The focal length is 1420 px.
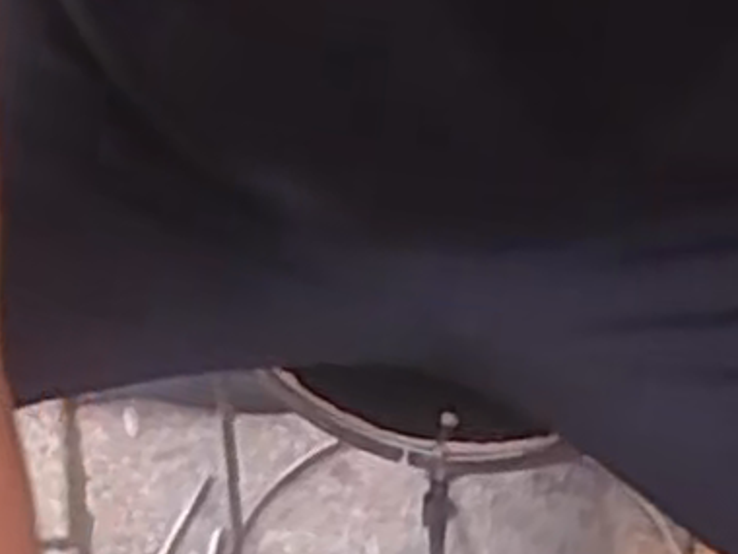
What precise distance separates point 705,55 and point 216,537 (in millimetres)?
673

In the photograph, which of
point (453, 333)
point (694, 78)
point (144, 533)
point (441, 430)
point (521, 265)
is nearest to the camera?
point (694, 78)

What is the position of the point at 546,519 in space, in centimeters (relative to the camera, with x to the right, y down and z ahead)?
(11.3, 15.6, 92.3)

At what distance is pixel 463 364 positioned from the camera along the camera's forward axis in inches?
21.70

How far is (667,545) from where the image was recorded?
0.917 m

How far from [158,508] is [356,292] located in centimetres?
45.9

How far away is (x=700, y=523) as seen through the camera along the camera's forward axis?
0.513 m

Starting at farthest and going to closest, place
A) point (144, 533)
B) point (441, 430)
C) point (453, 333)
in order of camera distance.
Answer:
point (144, 533)
point (441, 430)
point (453, 333)

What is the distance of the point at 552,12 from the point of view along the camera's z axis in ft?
0.955

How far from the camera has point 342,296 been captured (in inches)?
20.65

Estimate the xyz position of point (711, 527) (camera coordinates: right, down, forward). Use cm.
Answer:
(12.0, 8.8, 51.1)

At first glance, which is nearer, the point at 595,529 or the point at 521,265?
the point at 521,265

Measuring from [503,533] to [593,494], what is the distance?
0.217ft

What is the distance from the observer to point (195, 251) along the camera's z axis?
51.3cm

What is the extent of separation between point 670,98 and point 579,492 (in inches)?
25.85

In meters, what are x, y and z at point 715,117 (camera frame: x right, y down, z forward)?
(0.073, -0.034, 0.312)

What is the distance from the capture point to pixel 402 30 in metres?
0.312

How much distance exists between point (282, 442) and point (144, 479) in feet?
0.327

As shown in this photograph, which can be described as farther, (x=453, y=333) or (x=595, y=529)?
(x=595, y=529)

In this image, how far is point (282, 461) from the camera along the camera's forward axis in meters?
0.967

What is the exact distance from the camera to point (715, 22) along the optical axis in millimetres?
292

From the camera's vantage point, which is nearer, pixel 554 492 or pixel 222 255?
pixel 222 255

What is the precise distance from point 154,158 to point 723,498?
0.234 metres
